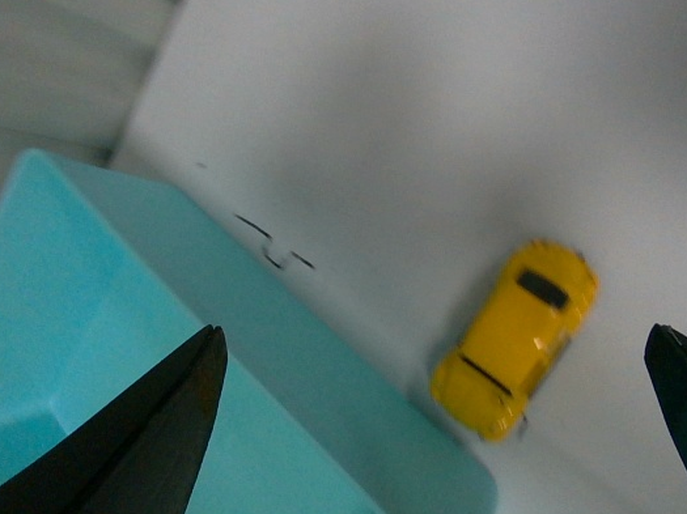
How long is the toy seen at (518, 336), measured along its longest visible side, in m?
0.104
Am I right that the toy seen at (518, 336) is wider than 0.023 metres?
Yes.
